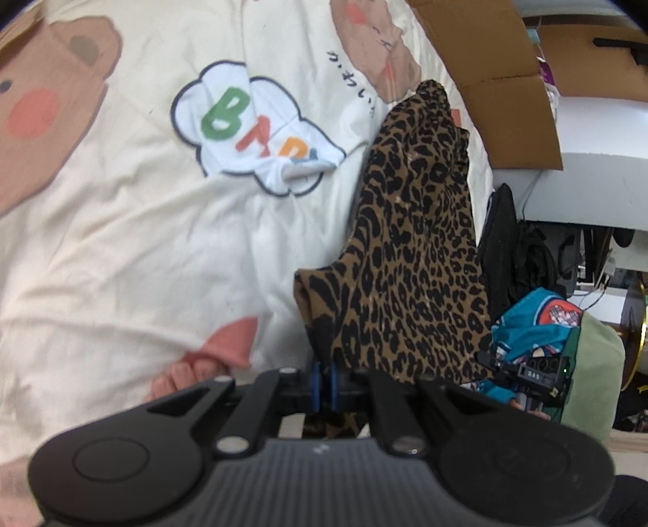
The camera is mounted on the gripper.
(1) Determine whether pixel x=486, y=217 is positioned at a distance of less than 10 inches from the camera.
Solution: no
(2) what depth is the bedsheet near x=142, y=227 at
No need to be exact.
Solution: 6 inches
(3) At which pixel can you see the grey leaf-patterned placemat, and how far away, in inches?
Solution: I'd need a view that shows the grey leaf-patterned placemat, and this one doesn't.
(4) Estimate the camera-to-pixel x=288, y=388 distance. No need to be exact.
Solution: 4 inches
